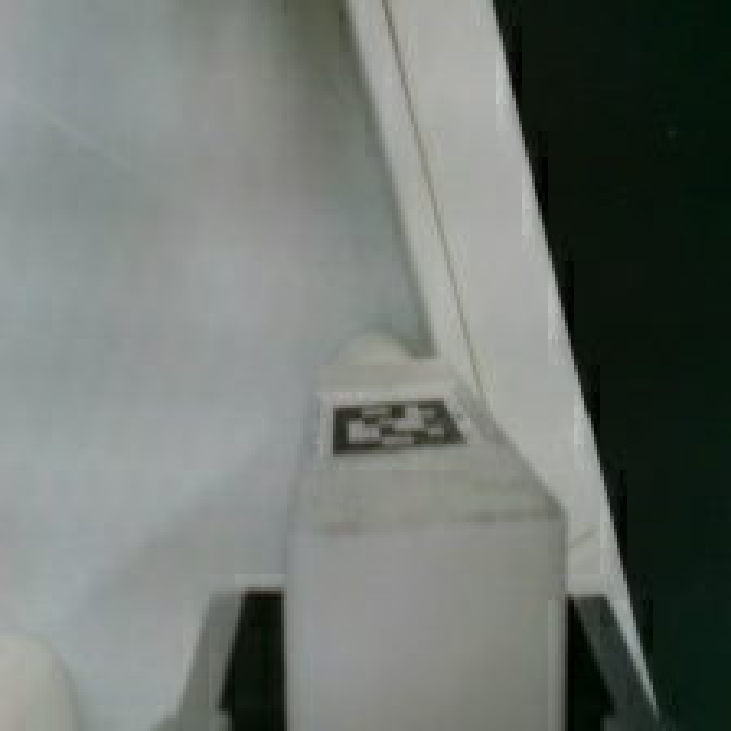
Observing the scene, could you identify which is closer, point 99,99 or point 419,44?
point 419,44

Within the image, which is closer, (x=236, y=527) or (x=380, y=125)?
(x=380, y=125)

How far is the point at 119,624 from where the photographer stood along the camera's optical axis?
150mm

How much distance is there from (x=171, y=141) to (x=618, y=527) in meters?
0.140

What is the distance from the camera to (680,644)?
0.512 feet

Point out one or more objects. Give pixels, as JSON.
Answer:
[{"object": "leg", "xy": [409, 540]}]

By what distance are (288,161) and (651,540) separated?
0.121m

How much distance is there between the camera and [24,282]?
0.459 feet

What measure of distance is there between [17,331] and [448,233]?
0.384 ft

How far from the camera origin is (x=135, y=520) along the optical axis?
5.80 inches

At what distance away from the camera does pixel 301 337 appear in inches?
5.64

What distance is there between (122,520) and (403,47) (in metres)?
0.107

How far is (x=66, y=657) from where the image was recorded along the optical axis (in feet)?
0.495

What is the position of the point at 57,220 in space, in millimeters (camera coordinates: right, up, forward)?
(-84, 21, 138)

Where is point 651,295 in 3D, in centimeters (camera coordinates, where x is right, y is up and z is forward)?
(7.9, 1.0, 14.6)

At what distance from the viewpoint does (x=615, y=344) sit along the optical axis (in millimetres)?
147

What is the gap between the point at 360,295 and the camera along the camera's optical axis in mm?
143
